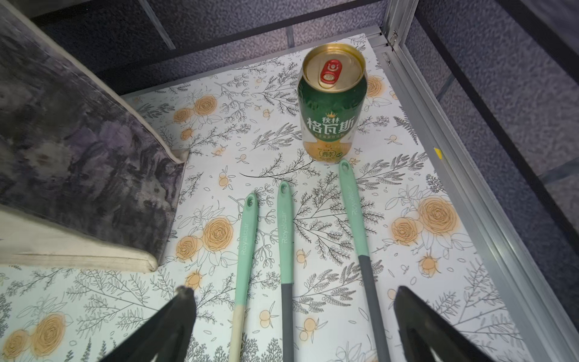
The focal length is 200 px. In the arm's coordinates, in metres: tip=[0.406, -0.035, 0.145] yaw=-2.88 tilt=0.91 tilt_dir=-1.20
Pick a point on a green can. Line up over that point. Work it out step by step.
Green can: pixel (332, 86)
Where the gripper would land: (309, 290)
Gap right in the picture ≈ 0.030 m
Gap up in the picture ≈ 0.149 m
Picture right, in the arm's axes = (cos(yaw), sin(yaw)) = (cos(-2.88), sin(-2.88)) = (-0.966, -0.259)
Picture up, in the arm's axes = (-sin(yaw), cos(yaw)) = (0.259, -0.966)
Move = gap right · picture right + gap up · picture up = 0.030 · (-0.966, -0.259) + 0.149 · (0.259, -0.966) = (0.010, -0.152) m
Target = tip + move = (0.406, -0.035) + (0.010, -0.152) = (0.416, -0.187) m
Length of the move = √(0.010² + (-0.152)²) = 0.152 m
Already lined up (within 0.02 m)? 0.152 ≥ 0.02, so no
